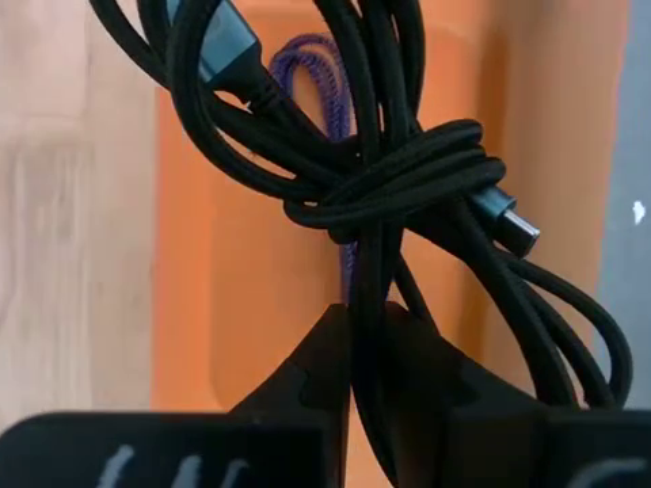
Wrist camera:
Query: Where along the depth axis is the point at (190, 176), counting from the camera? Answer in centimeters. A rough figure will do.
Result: 17 cm
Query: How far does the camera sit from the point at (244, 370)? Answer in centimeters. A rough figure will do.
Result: 18 cm
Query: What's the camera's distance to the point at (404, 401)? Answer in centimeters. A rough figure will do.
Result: 7 cm
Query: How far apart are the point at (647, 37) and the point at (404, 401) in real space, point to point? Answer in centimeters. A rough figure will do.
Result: 21 cm
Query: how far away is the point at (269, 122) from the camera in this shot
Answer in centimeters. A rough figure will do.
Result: 9 cm
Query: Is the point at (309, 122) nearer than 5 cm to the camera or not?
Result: no
